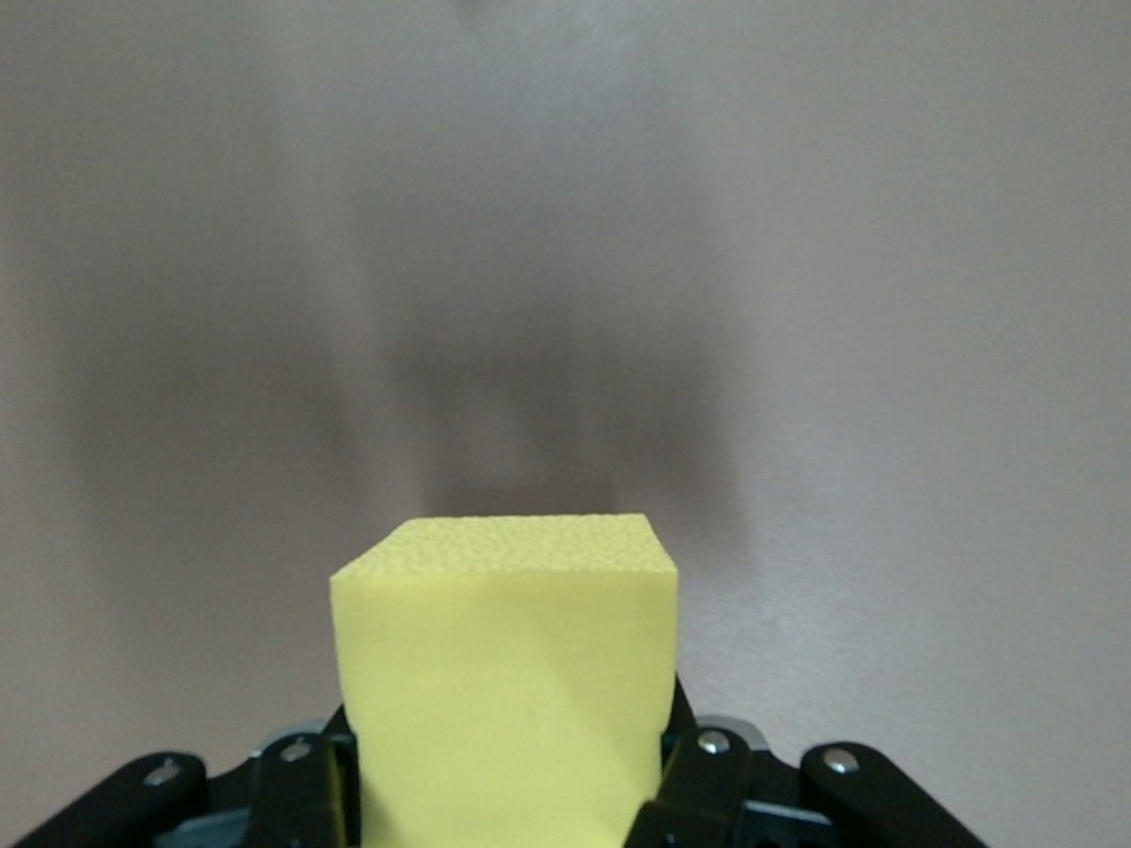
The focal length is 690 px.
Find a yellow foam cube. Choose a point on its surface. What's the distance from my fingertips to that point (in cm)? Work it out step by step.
Where the fingertips would meet: at (524, 675), depth ≈ 16.4 cm
Yellow foam cube: at (508, 643), depth ≈ 11.1 cm
Ahead = object depth - fingertip depth = 11.1 - 16.4 = -5.3 cm
Right of the fingertips ≈ 0.1 cm
Down from the fingertips ≈ -2.4 cm
Straight-line distance = sqrt(ahead^2 + right^2 + down^2) = sqrt((-5.3)^2 + 0.1^2 + (-2.4)^2) = 5.8 cm
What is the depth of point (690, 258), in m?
0.23
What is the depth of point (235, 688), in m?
0.25
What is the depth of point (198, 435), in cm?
25.0
